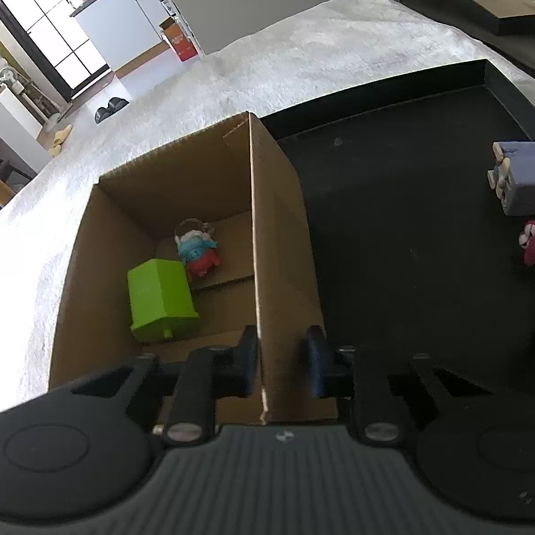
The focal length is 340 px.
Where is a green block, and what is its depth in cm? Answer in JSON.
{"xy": [160, 297], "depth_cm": 21.5}
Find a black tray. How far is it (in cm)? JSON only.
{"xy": [419, 266], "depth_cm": 22.0}
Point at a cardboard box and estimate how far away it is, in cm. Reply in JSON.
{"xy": [225, 175], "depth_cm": 25.0}
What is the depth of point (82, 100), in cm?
229.9
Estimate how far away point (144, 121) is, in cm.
51.6
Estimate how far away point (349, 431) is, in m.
0.061
